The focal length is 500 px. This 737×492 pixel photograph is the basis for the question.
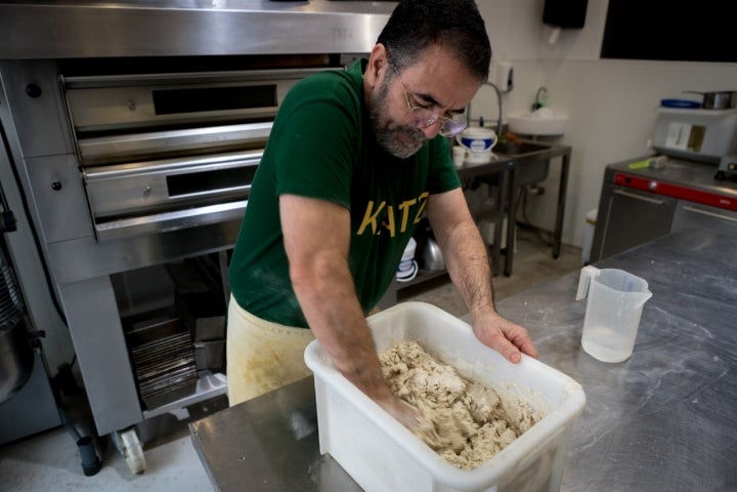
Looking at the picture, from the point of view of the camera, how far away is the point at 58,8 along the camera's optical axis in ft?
4.25

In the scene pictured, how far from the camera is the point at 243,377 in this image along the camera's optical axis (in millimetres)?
1270

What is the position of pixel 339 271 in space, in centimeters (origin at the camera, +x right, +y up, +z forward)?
(-5, -4, 80)

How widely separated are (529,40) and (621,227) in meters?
1.52

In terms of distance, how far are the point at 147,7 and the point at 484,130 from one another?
81.2 inches

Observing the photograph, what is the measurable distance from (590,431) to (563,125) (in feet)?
10.5

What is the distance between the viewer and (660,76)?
3.15m

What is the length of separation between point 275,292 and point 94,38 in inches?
35.1

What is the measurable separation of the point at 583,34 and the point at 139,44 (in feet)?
10.2

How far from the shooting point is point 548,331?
3.96 ft

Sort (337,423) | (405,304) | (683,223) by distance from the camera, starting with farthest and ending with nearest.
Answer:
1. (683,223)
2. (405,304)
3. (337,423)

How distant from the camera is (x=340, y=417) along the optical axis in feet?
2.51

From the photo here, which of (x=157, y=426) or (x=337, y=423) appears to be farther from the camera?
(x=157, y=426)

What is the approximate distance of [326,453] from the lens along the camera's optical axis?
0.85 metres

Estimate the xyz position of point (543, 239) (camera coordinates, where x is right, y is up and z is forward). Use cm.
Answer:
(141, 5, 402)

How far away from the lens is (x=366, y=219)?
40.4 inches

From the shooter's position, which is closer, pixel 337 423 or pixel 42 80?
pixel 337 423

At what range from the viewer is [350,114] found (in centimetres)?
89

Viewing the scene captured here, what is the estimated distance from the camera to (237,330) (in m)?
1.25

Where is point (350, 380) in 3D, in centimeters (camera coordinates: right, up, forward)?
(-3, -20, 73)

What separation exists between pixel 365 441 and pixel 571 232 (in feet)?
11.7

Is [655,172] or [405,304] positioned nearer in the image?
[405,304]

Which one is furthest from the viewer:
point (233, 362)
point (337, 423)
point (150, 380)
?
point (150, 380)
